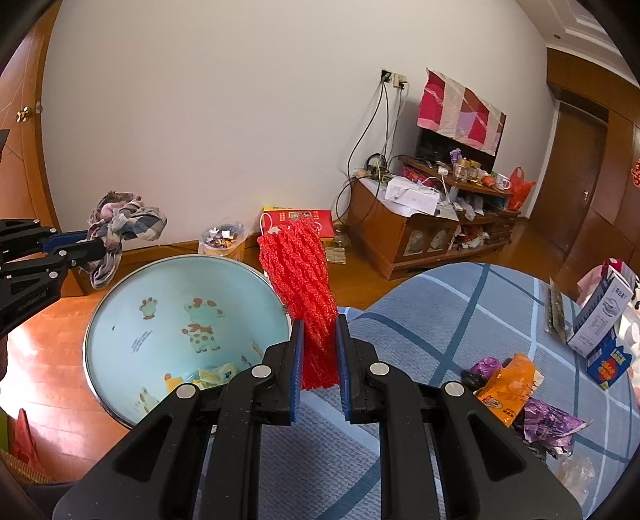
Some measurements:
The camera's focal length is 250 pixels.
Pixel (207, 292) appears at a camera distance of 0.306 m.
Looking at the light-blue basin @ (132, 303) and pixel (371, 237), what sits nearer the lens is the light-blue basin @ (132, 303).
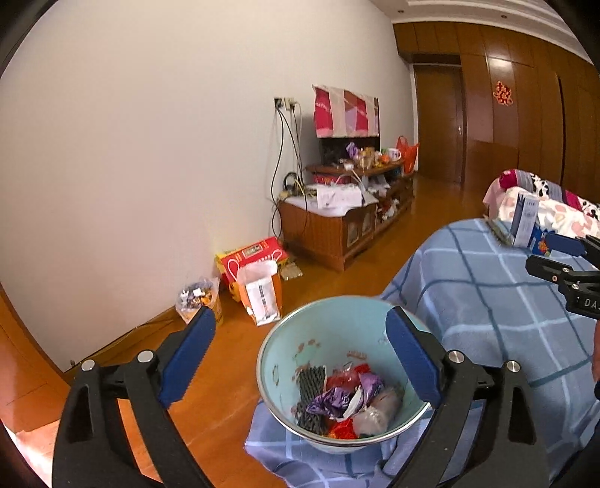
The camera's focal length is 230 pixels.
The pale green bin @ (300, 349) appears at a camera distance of 0.343 m.
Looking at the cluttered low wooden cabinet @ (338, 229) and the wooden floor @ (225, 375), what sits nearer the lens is the wooden floor.
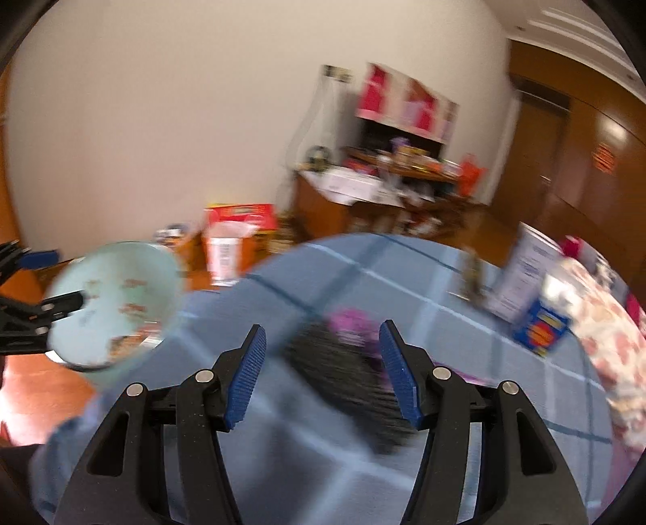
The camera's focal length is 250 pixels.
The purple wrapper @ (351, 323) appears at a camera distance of 0.207 m.
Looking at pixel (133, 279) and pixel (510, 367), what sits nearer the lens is pixel (510, 367).
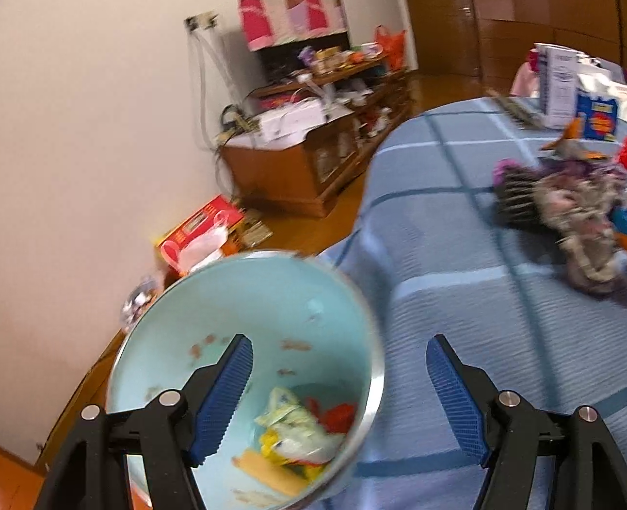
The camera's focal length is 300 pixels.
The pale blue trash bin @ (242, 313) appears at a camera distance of 0.301 m.
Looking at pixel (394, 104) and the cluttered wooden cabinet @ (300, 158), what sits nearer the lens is the cluttered wooden cabinet @ (300, 158).
